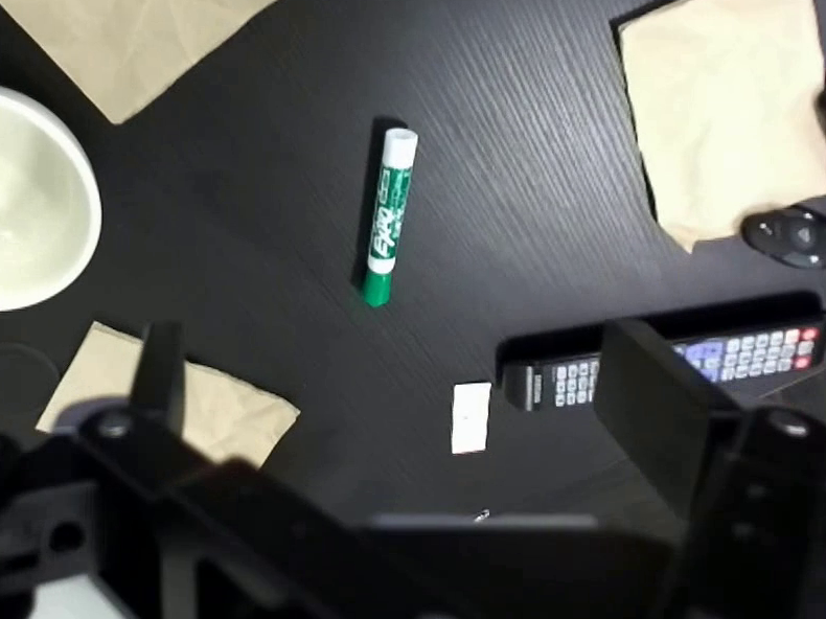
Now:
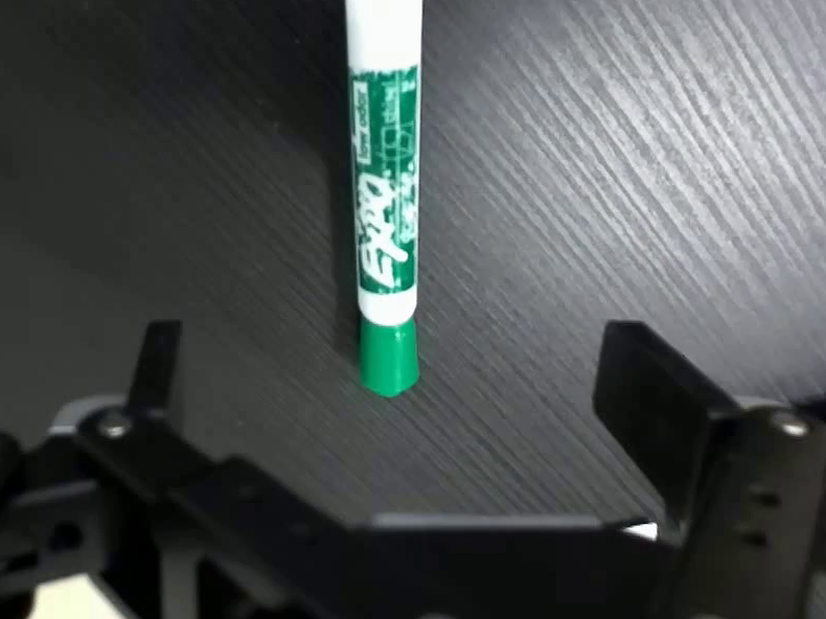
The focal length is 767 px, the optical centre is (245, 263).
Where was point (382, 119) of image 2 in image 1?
[393, 186]
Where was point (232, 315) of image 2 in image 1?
[305, 261]
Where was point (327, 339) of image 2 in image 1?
[347, 277]
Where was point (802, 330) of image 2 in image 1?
[565, 293]
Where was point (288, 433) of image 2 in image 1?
[320, 321]
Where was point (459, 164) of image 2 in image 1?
[421, 204]
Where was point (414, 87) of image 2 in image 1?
[408, 175]
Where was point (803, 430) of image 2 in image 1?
on the gripper
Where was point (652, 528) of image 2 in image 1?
[489, 385]
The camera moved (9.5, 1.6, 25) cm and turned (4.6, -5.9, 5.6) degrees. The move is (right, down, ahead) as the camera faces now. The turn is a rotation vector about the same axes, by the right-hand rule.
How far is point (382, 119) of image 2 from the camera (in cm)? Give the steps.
Match in image 1: (393, 186)
Lens distortion: small
Corrected for the turn = (393, 186) rotated by (-4.6, 5.9, -5.6) degrees = (470, 228)
Parallax in y = 228 − 119 = 109 px
Pixels from centre = 228 − 263 = -35 px
Depth = (focal length × move down − pixels from centre × move ahead) ÷ parallax = (767 × 1.6 − (-35) × 25) ÷ 109 = (1227.2 − (-875)) ÷ 109 = 2102.2 ÷ 109 = 19.3 cm
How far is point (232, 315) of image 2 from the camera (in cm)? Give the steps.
Match in image 1: (305, 261)
Lens distortion: small
Corrected for the turn = (305, 261) rotated by (-4.6, 5.9, -5.6) degrees = (388, 313)
Parallax in x = 388 − 232 = 156 px
Pixels from centre = 388 − 245 = 143 px
Depth = (focal length × move right − pixels from centre × move ahead) ÷ parallax = (767 × 9.5 − 143 × 25) ÷ 156 = (7286.5 − 3575) ÷ 156 = 3711.5 ÷ 156 = 23.8 cm
